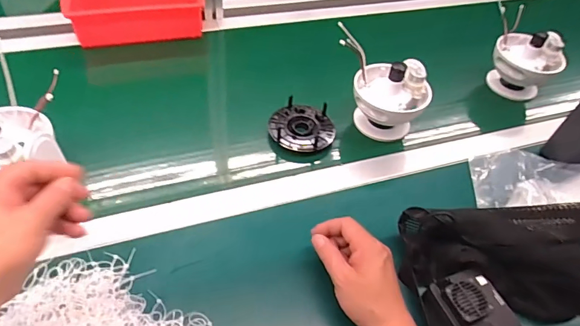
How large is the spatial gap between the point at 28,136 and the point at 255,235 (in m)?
0.293

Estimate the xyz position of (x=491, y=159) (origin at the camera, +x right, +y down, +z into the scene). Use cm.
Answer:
(28.9, -0.5, 57.0)

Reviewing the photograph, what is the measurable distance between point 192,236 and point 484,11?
2.053 ft

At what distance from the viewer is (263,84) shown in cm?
106.6

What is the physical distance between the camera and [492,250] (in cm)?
43.9

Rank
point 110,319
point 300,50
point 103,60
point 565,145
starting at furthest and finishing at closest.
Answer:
point 300,50 → point 103,60 → point 565,145 → point 110,319

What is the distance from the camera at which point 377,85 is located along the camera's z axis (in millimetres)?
600

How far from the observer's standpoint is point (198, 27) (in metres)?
0.745

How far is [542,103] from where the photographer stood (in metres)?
0.844

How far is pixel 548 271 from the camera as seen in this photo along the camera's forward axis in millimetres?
435

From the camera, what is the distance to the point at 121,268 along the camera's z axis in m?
0.453

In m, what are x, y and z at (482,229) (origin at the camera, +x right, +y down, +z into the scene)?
(0.209, 0.072, 0.431)

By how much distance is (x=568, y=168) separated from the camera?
55.9cm

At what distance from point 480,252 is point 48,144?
0.516 m

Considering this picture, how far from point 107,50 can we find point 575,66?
92.6 centimetres

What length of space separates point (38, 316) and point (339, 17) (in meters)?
0.781

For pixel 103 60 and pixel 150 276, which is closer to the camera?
pixel 150 276

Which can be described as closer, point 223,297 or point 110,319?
point 110,319

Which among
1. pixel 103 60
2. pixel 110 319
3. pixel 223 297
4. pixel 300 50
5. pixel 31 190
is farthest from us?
pixel 300 50

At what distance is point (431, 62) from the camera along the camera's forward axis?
0.785 meters

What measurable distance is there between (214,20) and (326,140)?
391mm

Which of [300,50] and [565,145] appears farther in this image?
[300,50]

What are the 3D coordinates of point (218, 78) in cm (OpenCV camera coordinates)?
(-16.7, -19.8, 92.6)
